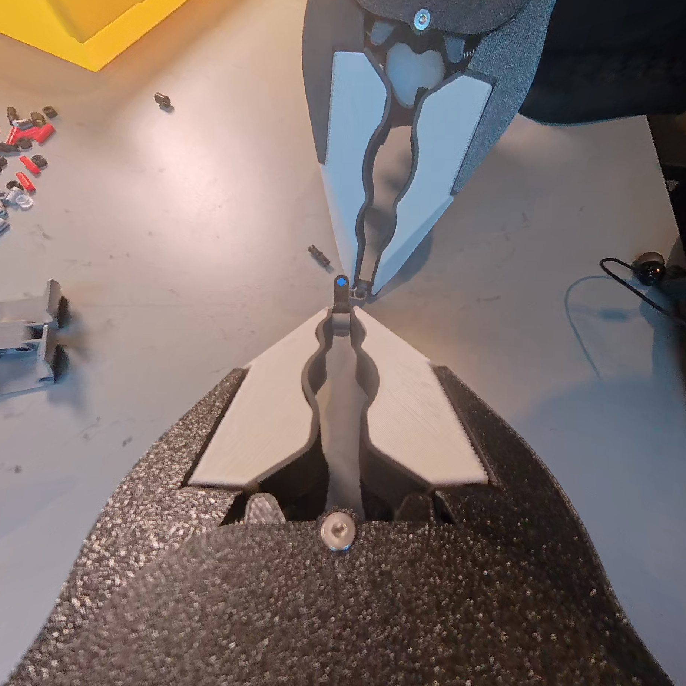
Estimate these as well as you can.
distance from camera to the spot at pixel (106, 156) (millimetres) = 216
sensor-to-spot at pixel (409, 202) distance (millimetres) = 142
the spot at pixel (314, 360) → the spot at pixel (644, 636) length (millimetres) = 189
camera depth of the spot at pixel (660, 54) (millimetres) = 223
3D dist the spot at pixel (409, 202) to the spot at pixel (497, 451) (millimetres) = 118
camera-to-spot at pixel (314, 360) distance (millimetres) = 100
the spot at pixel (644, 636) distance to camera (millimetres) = 129
